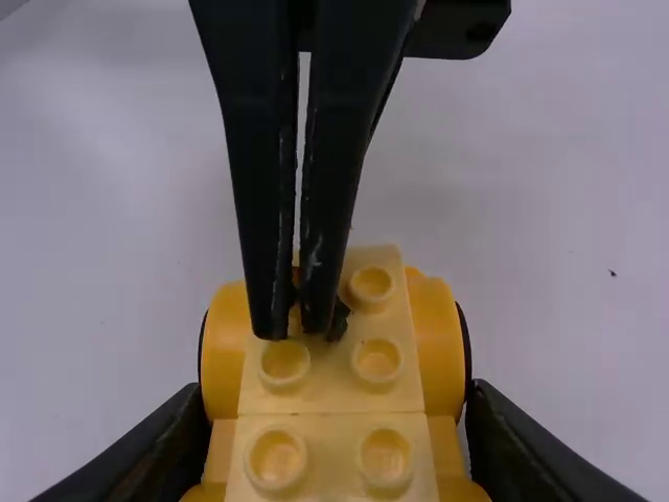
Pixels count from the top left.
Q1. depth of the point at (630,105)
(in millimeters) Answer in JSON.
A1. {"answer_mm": 203}

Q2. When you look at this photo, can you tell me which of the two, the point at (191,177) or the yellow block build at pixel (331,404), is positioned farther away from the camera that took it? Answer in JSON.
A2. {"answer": "point at (191,177)"}

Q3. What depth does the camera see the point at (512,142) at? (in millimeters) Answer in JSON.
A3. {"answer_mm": 183}

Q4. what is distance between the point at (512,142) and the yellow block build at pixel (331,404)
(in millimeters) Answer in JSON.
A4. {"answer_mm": 160}

